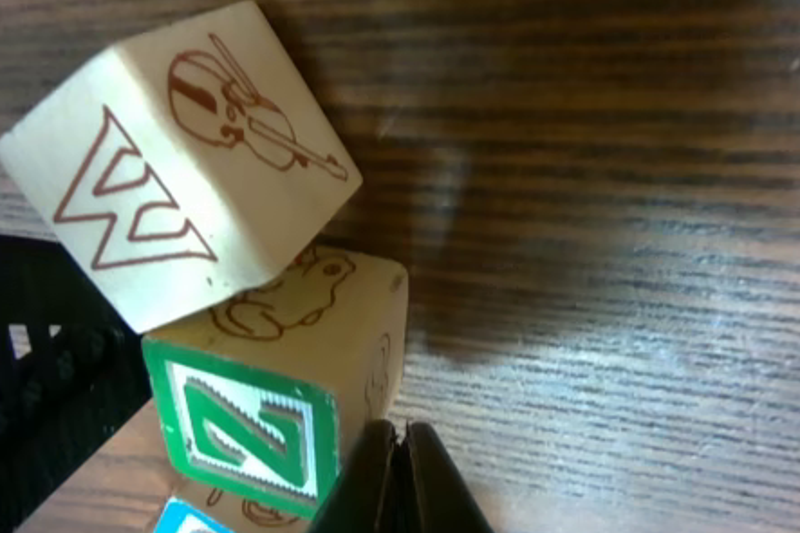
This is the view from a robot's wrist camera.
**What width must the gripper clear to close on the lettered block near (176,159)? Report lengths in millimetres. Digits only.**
38

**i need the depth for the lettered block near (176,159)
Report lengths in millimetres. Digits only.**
62

